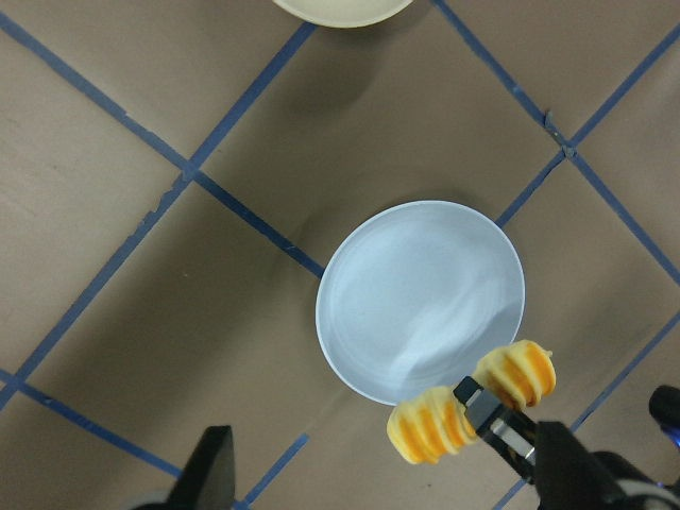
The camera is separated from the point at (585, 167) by 45.8 centimeters.
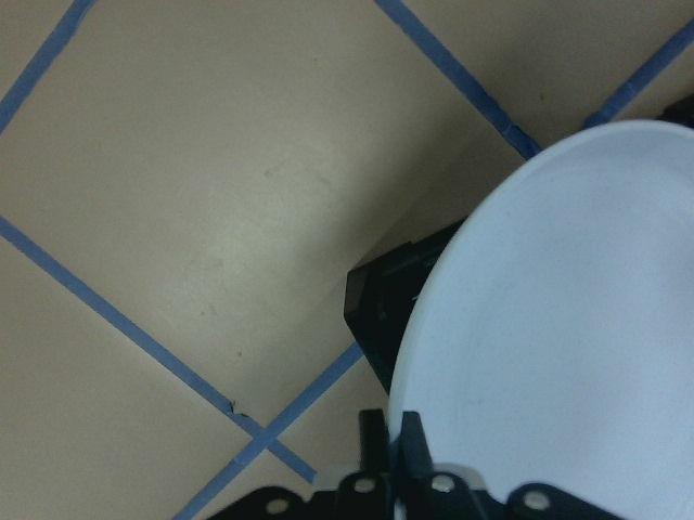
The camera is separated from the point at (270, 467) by 31.8 centimeters.
